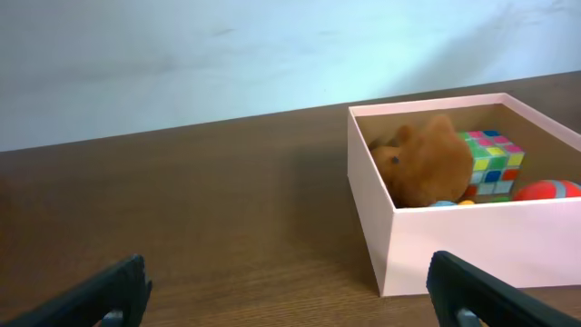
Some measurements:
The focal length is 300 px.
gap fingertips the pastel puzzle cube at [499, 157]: 321 mm
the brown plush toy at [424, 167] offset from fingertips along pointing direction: 194 mm
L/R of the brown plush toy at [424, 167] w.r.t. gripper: right
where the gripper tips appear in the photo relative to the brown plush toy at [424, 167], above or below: below
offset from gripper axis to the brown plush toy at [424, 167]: right by 134 mm, down by 61 mm
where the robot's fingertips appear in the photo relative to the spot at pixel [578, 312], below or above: above
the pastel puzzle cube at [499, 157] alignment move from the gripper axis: right by 227 mm, down by 61 mm
